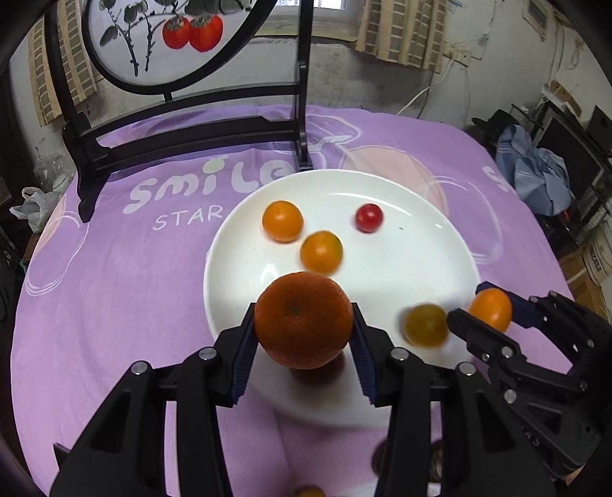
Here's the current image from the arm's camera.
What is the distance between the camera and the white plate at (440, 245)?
about 9.0 inches

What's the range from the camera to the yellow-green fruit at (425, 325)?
about 6.2 inches

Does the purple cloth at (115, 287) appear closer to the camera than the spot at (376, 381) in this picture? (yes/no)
no

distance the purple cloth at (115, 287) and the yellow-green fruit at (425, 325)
about 11.6 inches

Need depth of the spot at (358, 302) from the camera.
about 8.0 inches

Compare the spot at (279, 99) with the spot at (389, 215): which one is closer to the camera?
the spot at (389, 215)

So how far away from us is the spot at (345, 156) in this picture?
about 12.3 inches

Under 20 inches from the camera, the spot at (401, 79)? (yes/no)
no

